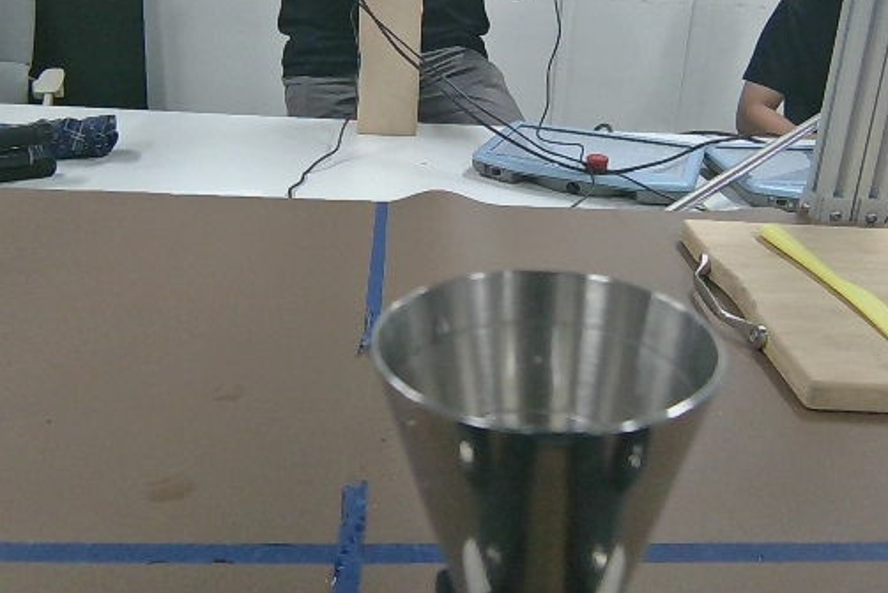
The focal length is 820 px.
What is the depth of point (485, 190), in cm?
107.0
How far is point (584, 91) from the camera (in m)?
2.650
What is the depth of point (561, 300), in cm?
19.7
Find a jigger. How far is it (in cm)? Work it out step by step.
Location: (559, 494)
Endpoints: (400, 433), (692, 433)
Size in the image = 692 - 400 = 292 px
Physical size ≈ 5.5 cm
Depth = focal length * physical size / size in the image = 820 * 5.5 / 292 = 15.4 cm
